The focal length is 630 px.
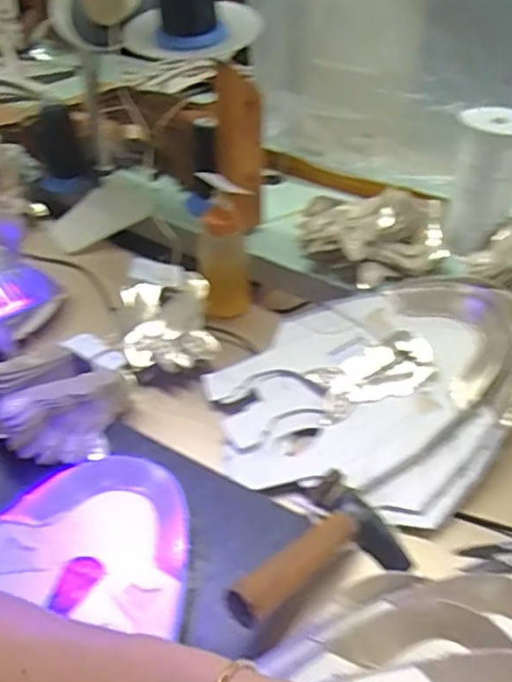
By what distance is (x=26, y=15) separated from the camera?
1.247 m

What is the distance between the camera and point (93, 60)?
1.066 metres

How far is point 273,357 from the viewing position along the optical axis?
0.593 m

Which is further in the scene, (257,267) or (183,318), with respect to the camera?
(257,267)

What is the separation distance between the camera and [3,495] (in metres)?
0.477

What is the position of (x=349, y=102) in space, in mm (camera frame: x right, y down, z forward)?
(125, -320, 825)

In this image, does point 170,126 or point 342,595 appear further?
point 170,126

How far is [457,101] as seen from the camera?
708 millimetres

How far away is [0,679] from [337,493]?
10.74 inches

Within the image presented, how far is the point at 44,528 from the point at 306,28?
0.696 metres

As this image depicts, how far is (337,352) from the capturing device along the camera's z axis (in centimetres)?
57.6

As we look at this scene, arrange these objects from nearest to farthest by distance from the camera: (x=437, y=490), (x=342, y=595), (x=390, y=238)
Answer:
(x=342, y=595) < (x=437, y=490) < (x=390, y=238)

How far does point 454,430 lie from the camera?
0.500 meters

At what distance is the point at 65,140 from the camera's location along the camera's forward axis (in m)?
0.872

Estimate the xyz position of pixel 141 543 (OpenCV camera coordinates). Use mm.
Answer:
(-77, 138, 441)

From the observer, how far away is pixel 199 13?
0.584 metres

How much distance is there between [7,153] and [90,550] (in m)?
0.687

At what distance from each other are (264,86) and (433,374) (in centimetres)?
58.8

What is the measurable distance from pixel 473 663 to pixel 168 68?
102.9cm

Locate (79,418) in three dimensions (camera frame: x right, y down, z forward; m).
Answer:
(-0.141, 0.062, 0.521)

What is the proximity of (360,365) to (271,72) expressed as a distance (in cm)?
54.5

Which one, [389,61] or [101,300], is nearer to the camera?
[101,300]

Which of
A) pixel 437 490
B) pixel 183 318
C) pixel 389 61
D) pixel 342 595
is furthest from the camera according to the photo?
pixel 389 61
